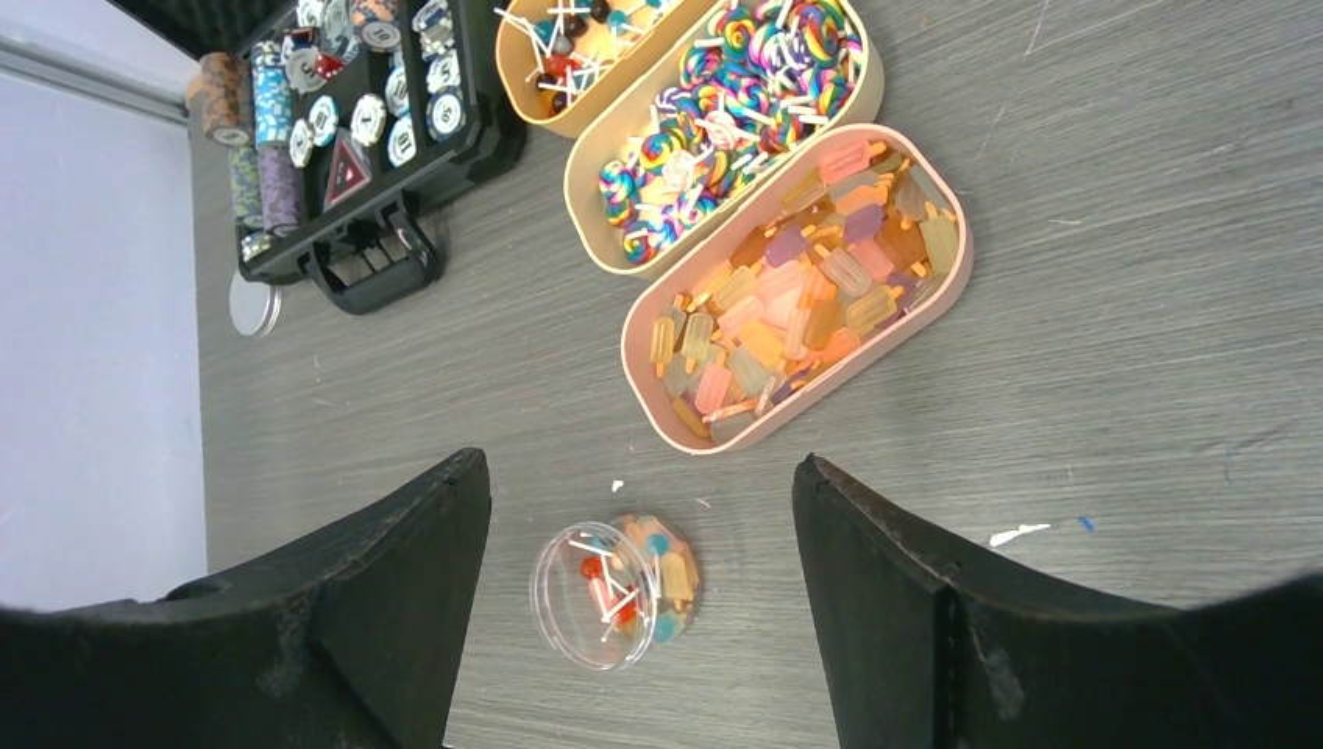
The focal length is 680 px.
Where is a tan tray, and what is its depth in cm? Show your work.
Position in the image: (760, 209)
Opposite edges: (732, 214), (853, 375)
Span in the image = √((853 − 732)² + (375 − 214)²) = 201 px
Real span ≈ 10.8 cm
Depth = focal length × real span ÷ span in the image = 680 × 10.8 ÷ 201 = 36.5 cm
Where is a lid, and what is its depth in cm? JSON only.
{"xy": [595, 581], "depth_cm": 42.8}
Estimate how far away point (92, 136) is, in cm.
78.9
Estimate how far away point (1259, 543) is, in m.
0.268
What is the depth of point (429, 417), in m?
0.549
